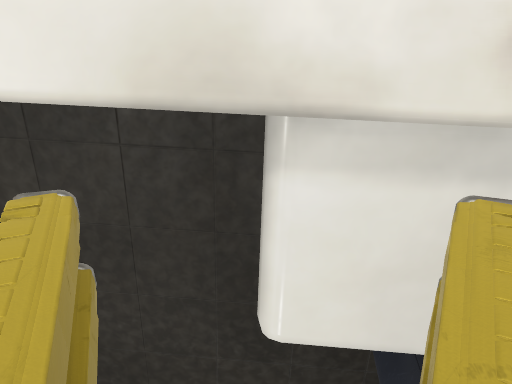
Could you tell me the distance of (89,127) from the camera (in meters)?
1.288

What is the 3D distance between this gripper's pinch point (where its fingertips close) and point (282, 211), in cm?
25.5

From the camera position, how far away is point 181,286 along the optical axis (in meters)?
1.533

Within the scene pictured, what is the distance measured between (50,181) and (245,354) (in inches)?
38.75

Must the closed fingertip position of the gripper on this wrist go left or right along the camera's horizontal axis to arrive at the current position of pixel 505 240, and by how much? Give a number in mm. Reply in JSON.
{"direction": "right", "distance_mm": 62}

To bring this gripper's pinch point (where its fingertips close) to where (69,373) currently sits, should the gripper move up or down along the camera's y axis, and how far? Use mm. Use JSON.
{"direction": "down", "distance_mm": 29}

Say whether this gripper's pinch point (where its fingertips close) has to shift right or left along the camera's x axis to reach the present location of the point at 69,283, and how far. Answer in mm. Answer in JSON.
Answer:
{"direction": "left", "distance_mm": 49}

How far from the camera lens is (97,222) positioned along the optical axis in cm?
144.0

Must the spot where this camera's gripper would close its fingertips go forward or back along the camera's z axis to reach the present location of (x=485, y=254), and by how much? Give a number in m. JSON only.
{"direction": "back", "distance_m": 0.045}

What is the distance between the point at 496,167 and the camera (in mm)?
360

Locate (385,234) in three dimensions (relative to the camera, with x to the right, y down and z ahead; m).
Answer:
(0.125, 0.041, 0.398)

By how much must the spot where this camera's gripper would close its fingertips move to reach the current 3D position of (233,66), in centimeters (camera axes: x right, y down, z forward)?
(-1.6, -9.9, 11.8)

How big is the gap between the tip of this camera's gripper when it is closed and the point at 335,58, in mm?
158

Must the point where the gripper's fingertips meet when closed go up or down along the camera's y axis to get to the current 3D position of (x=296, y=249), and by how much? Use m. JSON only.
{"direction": "down", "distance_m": 0.039}

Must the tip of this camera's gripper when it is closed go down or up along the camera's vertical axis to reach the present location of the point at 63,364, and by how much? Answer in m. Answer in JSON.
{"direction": "down", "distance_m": 0.017}

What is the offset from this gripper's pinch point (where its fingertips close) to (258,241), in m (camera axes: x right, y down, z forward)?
(0.007, 0.151, 1.273)

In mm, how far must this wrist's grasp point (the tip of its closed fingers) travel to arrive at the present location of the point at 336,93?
154

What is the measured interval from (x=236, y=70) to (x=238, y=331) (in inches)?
58.29

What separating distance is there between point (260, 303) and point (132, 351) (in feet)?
4.726

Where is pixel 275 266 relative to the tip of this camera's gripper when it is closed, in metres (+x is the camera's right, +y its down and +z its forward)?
(0.019, 0.058, 0.283)
